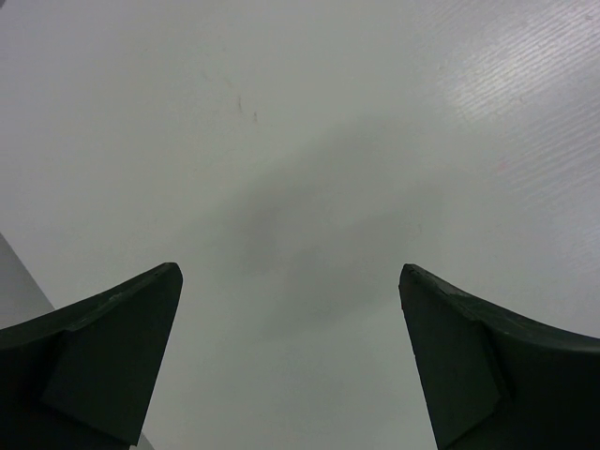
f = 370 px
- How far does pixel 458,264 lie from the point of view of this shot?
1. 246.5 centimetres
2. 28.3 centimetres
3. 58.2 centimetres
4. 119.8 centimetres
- 2. 28.3 centimetres
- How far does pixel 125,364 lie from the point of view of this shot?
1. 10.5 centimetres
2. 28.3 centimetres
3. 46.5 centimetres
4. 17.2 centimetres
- 1. 10.5 centimetres
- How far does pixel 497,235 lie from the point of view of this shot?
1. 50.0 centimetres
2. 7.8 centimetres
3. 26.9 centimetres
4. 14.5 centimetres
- 3. 26.9 centimetres
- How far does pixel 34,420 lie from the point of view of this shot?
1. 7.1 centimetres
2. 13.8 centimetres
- 1. 7.1 centimetres
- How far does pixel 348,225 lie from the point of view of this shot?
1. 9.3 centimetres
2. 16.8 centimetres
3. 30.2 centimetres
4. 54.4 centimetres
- 3. 30.2 centimetres
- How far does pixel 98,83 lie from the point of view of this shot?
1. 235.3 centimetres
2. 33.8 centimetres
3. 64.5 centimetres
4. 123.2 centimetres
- 2. 33.8 centimetres
